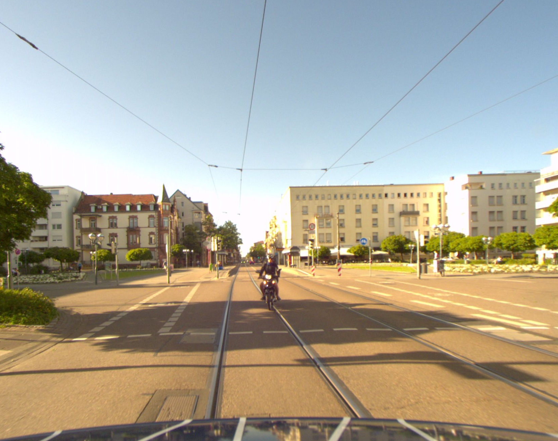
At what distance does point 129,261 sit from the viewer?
68757mm

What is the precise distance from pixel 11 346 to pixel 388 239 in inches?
2722

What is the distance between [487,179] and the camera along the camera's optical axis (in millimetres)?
72088

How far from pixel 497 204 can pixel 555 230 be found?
36520 millimetres

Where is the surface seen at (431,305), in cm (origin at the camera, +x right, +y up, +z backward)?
(482, -280, -1026)

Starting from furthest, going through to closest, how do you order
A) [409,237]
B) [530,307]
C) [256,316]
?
[409,237] > [530,307] > [256,316]

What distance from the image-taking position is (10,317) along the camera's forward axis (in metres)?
6.98

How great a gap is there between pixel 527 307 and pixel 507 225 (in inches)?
2858

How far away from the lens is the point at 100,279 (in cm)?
2656

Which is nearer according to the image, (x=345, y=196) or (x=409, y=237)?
(x=409, y=237)

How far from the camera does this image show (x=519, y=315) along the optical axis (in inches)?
350

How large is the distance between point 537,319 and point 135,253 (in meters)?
64.6

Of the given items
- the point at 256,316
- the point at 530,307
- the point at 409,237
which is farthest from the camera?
the point at 409,237

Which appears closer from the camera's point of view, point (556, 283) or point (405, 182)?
point (556, 283)

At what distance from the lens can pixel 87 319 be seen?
869 centimetres

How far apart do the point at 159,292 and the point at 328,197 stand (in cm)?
6271

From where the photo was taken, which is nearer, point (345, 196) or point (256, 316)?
point (256, 316)

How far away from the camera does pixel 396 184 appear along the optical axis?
7773 cm

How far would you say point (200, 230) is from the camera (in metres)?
73.6

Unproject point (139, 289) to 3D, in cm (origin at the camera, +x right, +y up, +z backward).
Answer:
(-879, -427, -1795)

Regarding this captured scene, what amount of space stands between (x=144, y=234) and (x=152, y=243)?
2734mm

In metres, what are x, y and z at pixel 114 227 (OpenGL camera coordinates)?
(-39.42, -1.56, -69.34)

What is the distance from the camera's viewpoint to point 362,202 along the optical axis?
3006 inches
